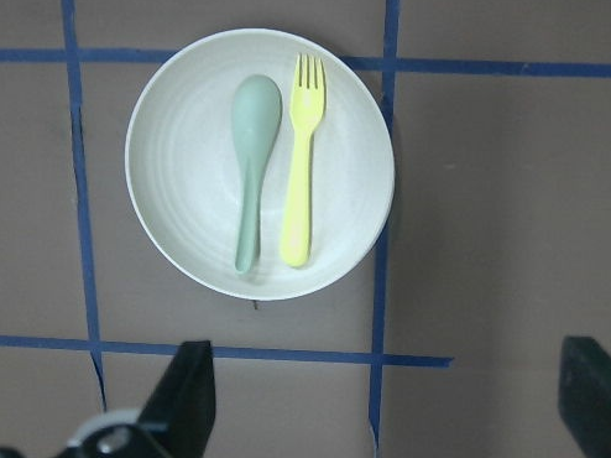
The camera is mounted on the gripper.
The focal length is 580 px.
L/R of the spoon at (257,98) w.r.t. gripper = Left
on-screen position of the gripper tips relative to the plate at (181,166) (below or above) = Below
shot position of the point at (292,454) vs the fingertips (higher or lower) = Lower
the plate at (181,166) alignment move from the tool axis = 6 in left / 0 in up
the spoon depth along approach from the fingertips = 11 in
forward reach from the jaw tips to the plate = 11 in
